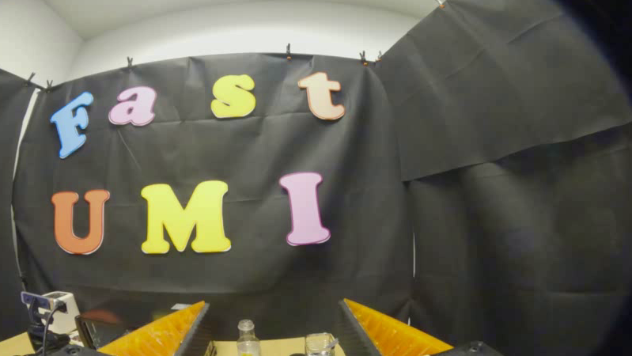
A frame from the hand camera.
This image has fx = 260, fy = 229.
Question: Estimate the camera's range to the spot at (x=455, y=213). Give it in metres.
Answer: 0.798

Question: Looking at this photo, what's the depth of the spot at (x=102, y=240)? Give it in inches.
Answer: 27.5

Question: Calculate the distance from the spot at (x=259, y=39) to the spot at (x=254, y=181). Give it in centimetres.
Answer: 92.2

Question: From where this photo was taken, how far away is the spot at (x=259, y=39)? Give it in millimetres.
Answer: 1182

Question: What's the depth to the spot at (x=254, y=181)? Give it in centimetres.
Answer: 95.3

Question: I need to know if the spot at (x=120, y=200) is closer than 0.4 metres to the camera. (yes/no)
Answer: No.

